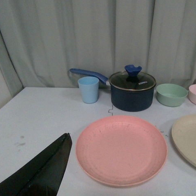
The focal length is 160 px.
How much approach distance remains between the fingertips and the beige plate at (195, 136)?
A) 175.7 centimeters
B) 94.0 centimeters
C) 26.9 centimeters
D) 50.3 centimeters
C)
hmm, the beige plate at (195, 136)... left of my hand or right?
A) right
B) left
A)
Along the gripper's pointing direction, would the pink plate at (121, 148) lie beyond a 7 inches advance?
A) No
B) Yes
B)
